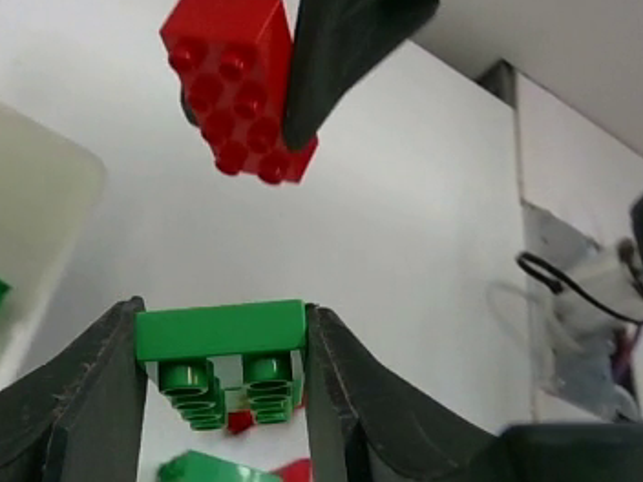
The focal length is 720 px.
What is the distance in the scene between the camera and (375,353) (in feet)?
1.703

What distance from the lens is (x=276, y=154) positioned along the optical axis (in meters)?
0.227

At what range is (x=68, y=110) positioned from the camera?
462 mm

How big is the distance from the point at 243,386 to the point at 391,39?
14.6 cm

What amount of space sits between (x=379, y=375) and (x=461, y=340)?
48.8 cm

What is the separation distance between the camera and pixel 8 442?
76mm

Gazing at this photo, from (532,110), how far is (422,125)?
0.612ft

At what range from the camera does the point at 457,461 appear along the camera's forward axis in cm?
7.2

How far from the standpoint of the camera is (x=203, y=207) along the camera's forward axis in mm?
490

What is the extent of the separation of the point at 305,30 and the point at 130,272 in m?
0.260

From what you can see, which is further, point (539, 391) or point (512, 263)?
point (512, 263)

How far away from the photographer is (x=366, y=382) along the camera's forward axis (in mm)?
101

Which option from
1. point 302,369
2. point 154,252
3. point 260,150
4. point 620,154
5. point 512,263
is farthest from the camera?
point 620,154

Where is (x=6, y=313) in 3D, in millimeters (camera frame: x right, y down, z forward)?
(-169, 39, 370)

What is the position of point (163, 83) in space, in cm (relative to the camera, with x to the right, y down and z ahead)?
(-11.8, -11.7, 52.3)

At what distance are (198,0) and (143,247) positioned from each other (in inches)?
10.41

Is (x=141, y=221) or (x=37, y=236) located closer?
(x=37, y=236)

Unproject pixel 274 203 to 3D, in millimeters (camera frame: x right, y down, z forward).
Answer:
(-35, -28, 531)

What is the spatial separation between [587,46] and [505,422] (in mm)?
450

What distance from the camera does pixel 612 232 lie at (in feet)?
2.567

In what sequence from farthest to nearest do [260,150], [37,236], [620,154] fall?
[620,154] > [37,236] > [260,150]

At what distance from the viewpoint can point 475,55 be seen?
2.692ft

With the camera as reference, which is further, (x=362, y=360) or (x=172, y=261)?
(x=172, y=261)
